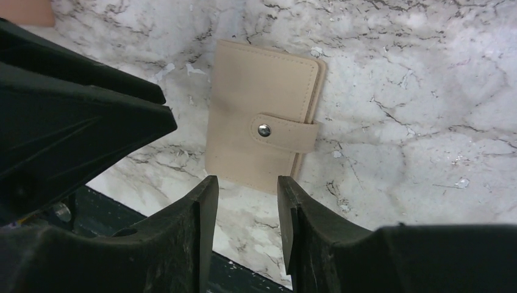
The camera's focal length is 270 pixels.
Q1. How far should I advance the hand so its fingertips are level with the card holder at (x=266, y=80)? No need to be exact.
A1. 8 centimetres

Q2. Is the card holder at (x=266, y=80) to the gripper's left or to its right?
A2. right

